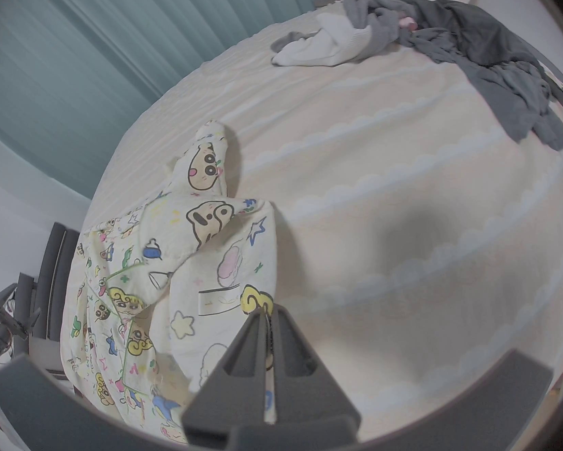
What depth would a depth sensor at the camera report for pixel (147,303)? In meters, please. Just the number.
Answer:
0.143
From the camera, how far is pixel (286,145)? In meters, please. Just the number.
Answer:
0.186
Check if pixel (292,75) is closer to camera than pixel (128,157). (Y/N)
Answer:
Y
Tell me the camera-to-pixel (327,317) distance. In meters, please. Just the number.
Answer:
0.116
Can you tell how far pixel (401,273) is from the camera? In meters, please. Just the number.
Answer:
0.109
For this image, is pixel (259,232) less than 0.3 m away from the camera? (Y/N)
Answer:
Y
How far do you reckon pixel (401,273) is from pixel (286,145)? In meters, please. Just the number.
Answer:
0.164
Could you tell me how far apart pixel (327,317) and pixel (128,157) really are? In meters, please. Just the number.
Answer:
0.774
